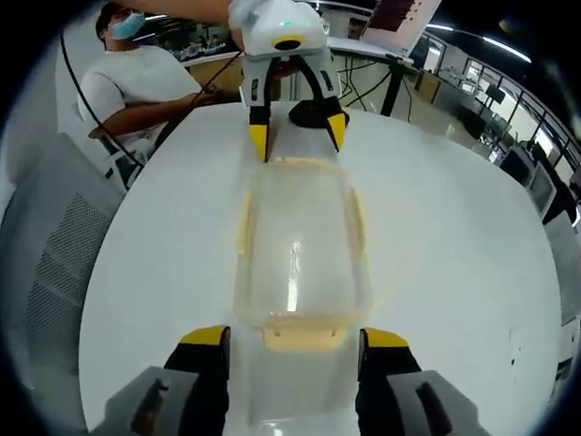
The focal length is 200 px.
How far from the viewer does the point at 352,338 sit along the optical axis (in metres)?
0.132

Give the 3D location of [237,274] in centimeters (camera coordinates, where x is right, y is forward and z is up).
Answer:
(-4.6, 16.1, -4.8)

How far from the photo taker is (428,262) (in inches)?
6.72

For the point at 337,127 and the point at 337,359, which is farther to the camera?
the point at 337,127

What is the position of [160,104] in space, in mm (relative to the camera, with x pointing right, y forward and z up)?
(-423, 468, 384)

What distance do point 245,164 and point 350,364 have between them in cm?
24.4

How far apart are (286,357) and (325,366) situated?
32mm

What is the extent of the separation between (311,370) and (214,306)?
0.311 ft

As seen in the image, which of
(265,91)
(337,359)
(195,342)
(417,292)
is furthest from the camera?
(265,91)

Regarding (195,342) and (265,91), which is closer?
(195,342)

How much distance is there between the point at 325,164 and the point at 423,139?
270 mm

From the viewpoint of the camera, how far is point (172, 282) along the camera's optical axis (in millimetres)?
152

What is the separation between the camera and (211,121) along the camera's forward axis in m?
0.320

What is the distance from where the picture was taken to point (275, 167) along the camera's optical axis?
23.8 centimetres

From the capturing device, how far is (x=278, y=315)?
5.55 inches

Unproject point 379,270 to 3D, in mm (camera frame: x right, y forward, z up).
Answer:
(83, 166, -48)

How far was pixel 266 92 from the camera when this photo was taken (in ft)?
0.629

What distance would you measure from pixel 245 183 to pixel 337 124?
4.96 inches

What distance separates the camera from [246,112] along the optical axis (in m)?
0.335

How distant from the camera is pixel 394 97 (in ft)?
1.598

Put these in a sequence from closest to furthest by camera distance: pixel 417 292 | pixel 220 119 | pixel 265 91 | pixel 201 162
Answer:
pixel 417 292 → pixel 265 91 → pixel 201 162 → pixel 220 119

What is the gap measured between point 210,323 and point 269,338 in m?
0.052

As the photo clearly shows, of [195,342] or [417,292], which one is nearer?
[195,342]
